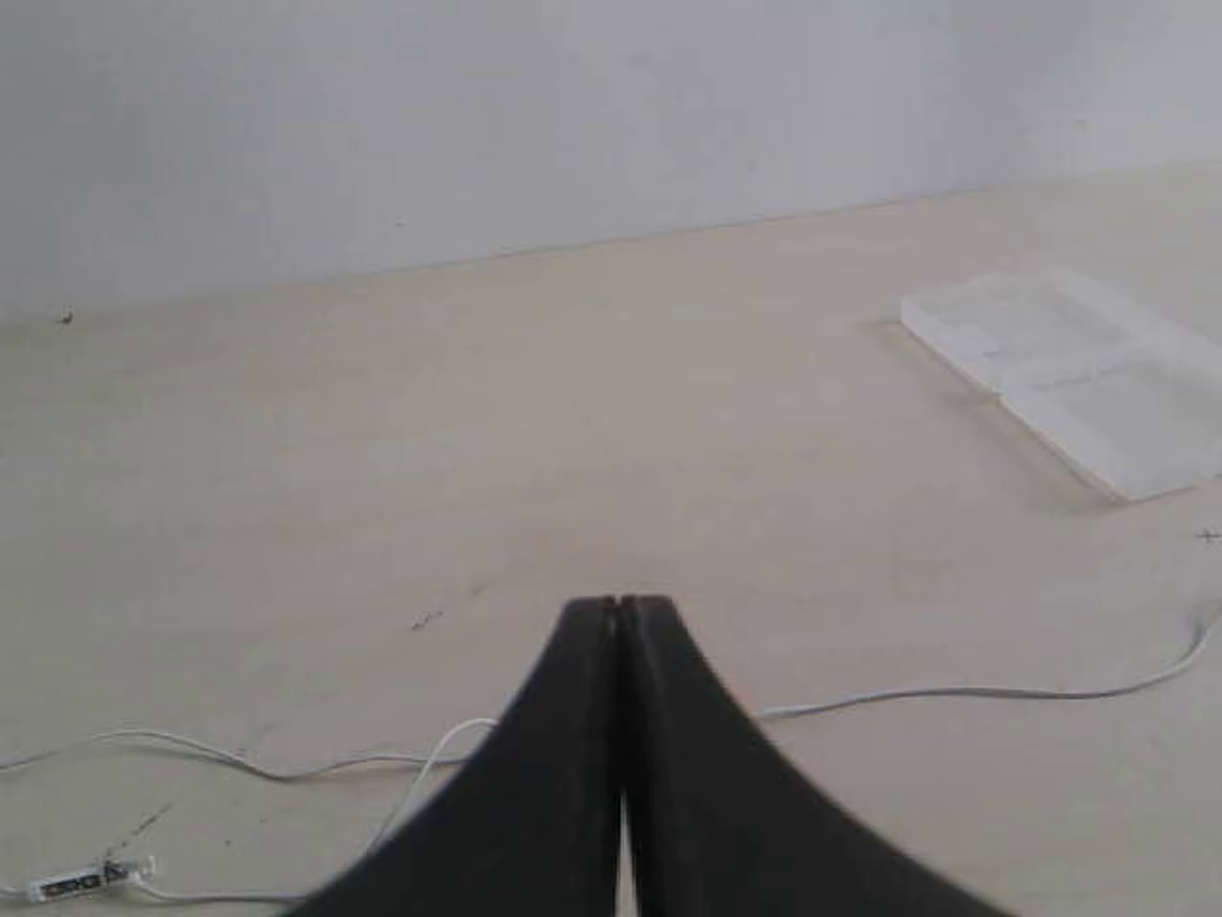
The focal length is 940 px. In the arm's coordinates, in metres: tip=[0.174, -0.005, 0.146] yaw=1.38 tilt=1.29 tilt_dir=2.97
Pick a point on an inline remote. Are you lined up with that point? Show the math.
Inline remote: pixel (73, 885)
Going straight down, the gripper lands: below the image
Gap right in the image ≈ -0.177 m
Gap up in the image ≈ 0.074 m
Image right, in the arm's axes = (cos(yaw), sin(yaw)) = (cos(1.38), sin(1.38)) = (0.190, 0.982)
Image up, in the arm's axes = (-sin(yaw), cos(yaw)) = (-0.982, 0.190)
Move = gap right · image right + gap up · image up = -0.177 · (0.190, 0.982) + 0.074 · (-0.982, 0.190) = (-0.106, -0.160) m
New position = tip + move = (0.174, -0.005) + (-0.106, -0.160) = (0.068, -0.165) m
Length of the move = √((-0.106)² + (-0.160)²) = 0.192 m
Lined up (within 0.02 m)? 0.192 ≥ 0.02, so no
